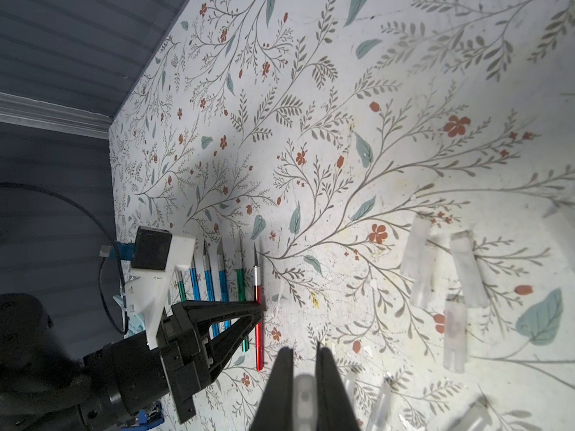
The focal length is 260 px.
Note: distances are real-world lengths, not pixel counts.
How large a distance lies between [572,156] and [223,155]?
33.5 cm

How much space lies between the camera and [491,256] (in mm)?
154

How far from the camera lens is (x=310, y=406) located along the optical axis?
0.246 ft

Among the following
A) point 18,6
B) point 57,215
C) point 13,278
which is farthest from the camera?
point 57,215

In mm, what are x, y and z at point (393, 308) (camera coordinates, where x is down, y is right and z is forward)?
(68, 83, 199)

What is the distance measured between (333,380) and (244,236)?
0.869 ft

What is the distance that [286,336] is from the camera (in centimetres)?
28.1

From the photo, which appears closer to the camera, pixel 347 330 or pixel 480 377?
pixel 480 377

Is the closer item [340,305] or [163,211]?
[340,305]

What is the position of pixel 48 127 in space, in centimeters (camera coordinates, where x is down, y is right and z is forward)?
(-20.2, -58.3, 69.1)

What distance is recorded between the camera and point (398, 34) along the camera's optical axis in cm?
19.2

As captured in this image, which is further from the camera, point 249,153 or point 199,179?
point 199,179

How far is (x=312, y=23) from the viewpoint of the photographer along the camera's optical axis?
251 mm

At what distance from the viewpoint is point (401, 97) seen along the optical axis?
7.54 inches

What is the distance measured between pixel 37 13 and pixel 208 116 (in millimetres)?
364

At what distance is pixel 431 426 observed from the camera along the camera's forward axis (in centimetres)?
18.1

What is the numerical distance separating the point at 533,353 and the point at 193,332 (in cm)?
24.1

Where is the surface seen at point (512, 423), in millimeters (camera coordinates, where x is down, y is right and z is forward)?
(117, 136, 149)

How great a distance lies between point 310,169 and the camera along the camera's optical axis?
0.836 ft

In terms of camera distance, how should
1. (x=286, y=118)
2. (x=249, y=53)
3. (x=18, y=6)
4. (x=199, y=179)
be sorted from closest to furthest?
(x=286, y=118), (x=249, y=53), (x=199, y=179), (x=18, y=6)

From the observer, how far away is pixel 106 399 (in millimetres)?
212

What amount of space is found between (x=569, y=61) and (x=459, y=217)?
0.09 metres

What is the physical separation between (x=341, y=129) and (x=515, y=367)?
0.20 meters
